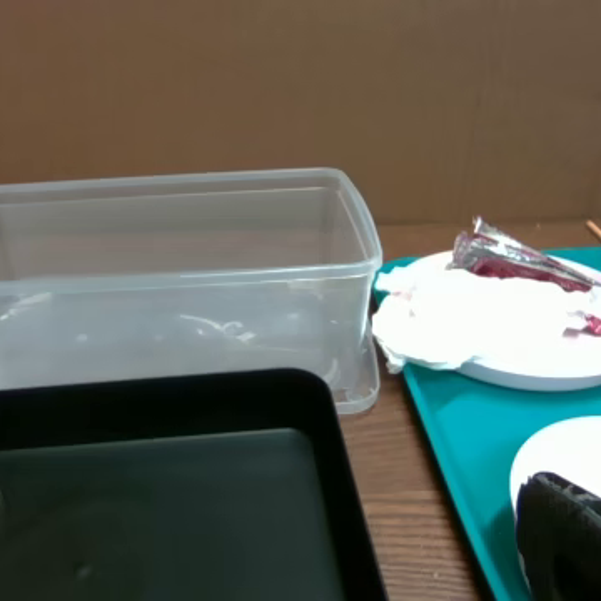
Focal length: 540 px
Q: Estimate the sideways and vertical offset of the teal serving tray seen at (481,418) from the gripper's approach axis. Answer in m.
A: right 0.137 and down 0.140
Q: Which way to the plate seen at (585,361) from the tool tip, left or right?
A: right
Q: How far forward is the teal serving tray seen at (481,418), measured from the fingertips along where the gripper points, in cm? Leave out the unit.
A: 19.9
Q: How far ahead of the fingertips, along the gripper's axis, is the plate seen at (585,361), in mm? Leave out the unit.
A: 235
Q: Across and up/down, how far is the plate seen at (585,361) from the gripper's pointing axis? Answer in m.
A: right 0.216 and down 0.121
